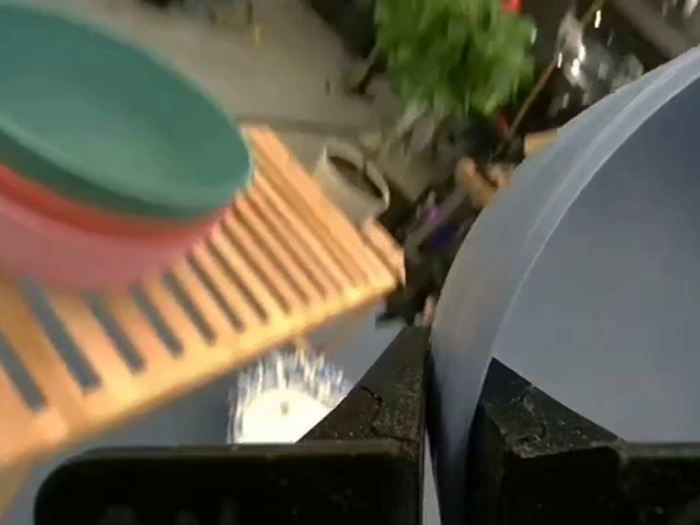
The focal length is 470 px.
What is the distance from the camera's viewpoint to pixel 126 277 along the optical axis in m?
0.24

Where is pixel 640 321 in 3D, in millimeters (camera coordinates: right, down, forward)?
(86, 17, 132)

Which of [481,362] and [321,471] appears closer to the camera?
[321,471]

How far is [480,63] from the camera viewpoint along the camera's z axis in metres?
0.58

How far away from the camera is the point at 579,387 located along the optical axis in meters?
0.13

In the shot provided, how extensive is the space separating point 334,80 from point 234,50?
4.001 feet

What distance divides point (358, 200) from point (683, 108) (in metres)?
0.64

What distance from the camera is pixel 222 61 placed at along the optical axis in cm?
337.0

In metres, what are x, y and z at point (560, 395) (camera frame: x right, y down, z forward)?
(0.058, 0.037, 0.125)

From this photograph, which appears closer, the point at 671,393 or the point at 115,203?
the point at 671,393

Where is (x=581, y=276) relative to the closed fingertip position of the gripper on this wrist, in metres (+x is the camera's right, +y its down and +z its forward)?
(0.042, -0.017, 0.011)

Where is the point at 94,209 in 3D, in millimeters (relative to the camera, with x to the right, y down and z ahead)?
(-111, -23, 213)

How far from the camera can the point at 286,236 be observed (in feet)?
1.61

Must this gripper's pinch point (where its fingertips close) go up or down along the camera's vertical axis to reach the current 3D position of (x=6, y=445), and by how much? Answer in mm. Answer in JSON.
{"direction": "down", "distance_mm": 62}

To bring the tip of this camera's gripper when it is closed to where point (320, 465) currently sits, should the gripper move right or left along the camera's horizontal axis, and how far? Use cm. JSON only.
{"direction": "left", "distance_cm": 2.1}

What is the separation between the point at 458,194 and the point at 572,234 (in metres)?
2.61

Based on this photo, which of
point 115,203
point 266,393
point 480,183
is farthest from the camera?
point 480,183

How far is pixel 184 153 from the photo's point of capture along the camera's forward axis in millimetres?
298

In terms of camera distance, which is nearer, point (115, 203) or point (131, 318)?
point (115, 203)

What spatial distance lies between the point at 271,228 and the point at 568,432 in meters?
0.45

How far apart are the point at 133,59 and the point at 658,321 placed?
0.963 feet

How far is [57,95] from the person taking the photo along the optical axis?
27.4cm

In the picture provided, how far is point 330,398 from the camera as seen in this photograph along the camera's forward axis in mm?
559

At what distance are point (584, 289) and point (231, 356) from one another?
0.27 metres

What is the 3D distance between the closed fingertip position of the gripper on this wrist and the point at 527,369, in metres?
0.03

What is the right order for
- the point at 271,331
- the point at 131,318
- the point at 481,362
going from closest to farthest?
1. the point at 481,362
2. the point at 131,318
3. the point at 271,331

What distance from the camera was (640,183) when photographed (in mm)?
113
